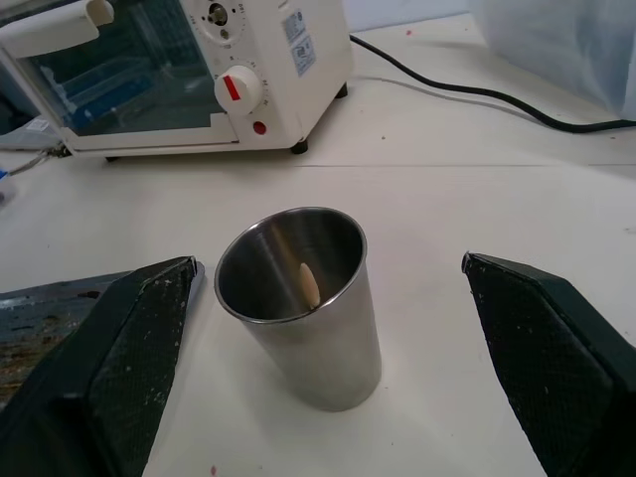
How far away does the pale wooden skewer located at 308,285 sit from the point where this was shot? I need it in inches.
7.8
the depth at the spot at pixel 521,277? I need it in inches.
3.1
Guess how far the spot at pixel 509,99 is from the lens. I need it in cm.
36.3
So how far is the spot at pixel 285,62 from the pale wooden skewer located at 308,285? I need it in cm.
23.0
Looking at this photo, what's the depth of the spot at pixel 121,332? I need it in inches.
2.5
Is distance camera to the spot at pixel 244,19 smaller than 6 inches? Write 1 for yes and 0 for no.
0
